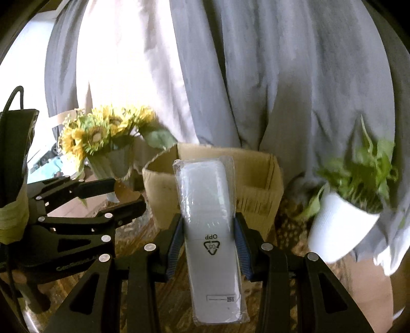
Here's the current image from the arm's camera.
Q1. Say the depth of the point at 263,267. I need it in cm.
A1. 6.4

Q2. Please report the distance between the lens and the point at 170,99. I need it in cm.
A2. 37.7

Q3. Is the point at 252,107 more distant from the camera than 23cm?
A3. yes

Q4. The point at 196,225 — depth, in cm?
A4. 10.9

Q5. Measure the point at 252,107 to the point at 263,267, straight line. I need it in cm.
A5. 31.5

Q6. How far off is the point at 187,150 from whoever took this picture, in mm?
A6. 367

